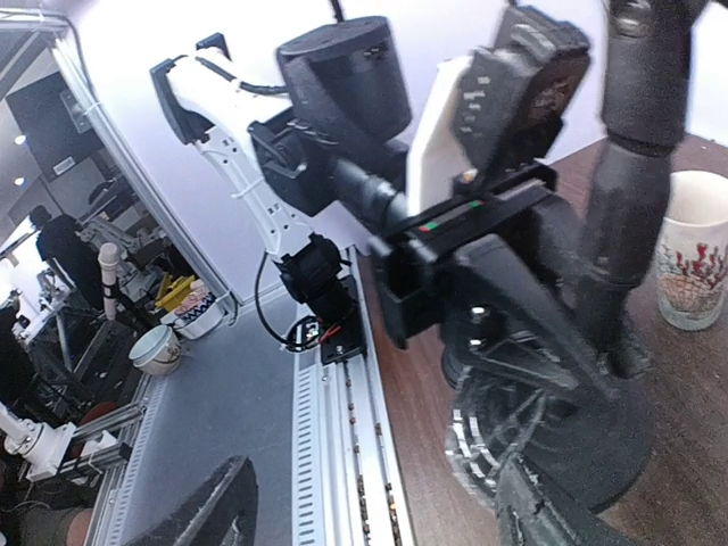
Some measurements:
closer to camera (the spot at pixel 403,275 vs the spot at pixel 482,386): the spot at pixel 403,275
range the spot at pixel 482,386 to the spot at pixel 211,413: 52.0cm
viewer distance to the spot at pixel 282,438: 45.3cm
